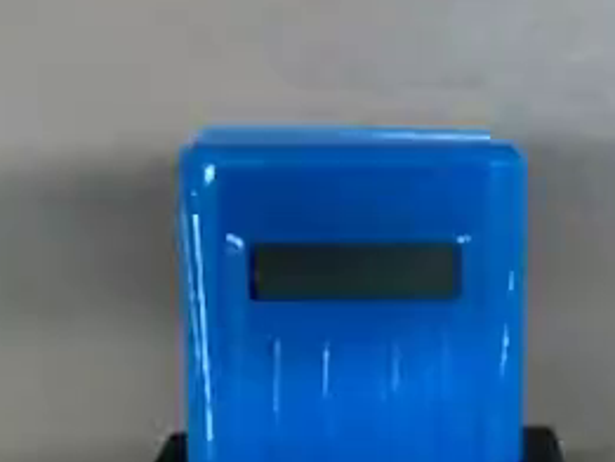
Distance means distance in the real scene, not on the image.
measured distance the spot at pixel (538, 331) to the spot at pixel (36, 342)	9.4 centimeters
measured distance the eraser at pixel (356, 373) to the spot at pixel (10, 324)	8.0 centimeters
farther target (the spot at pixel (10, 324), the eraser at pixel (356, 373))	The spot at pixel (10, 324)
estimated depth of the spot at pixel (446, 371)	13.1 centimeters
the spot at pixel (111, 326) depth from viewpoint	17.8 centimeters
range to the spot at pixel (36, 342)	18.1 centimeters
